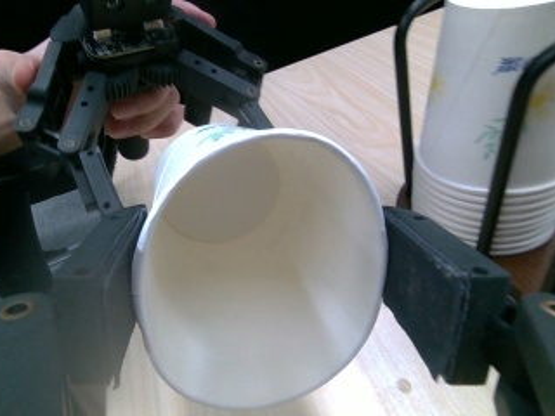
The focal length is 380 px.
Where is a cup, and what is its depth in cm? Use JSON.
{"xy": [259, 259], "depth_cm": 14.5}
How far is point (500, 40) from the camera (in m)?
0.141
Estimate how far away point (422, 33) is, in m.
0.450
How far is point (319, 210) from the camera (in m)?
0.121
